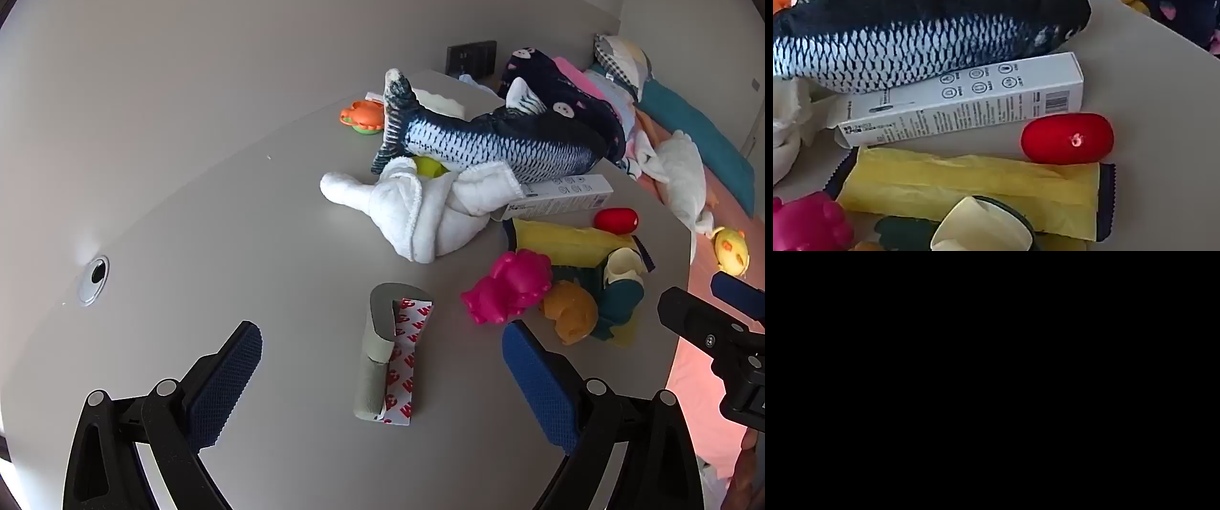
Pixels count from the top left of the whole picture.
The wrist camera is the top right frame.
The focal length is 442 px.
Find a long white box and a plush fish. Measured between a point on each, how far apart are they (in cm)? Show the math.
Long white box: pixel (960, 103), depth ≈ 23.9 cm
Plush fish: pixel (895, 29), depth ≈ 21.3 cm
Gap in the image plane ≈ 4.8 cm
Depth gap = 23.9 - 21.3 = 2.6 cm
Straight-line distance = √(gap in the image plane² + depth gap²) = √(4.8² + 2.6²) = 5.5 cm
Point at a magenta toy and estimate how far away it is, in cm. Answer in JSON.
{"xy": [792, 241], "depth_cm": 19.2}
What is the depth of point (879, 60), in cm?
22.2
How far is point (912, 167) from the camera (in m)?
0.220
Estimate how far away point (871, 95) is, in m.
0.251
